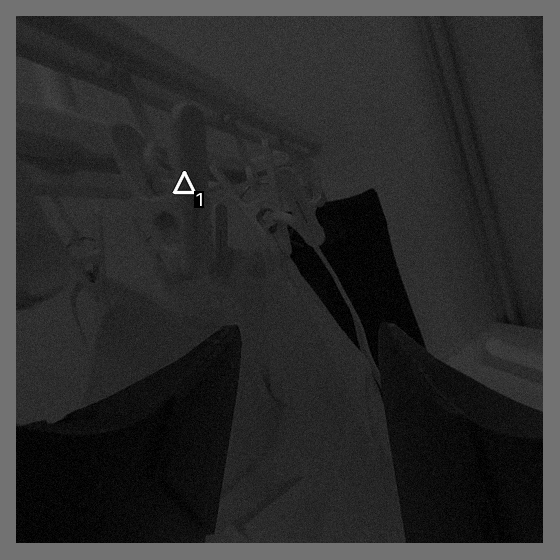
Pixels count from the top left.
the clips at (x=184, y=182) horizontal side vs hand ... left
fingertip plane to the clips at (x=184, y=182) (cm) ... 2.1
